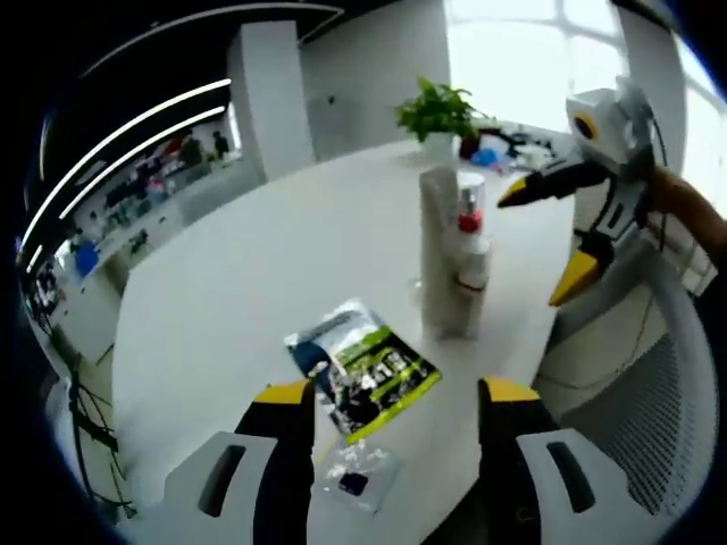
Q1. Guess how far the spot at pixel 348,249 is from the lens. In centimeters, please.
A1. Approximately 43.0 centimeters.

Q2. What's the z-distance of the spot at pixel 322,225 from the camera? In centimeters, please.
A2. Approximately 52.0 centimeters.

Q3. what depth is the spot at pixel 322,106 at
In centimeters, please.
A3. Approximately 248.5 centimeters.

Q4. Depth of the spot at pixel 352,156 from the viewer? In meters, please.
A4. Approximately 1.143 meters.

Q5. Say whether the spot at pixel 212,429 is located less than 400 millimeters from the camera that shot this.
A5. Yes.

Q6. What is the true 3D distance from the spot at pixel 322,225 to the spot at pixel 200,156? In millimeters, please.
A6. Approximately 3992 millimeters.

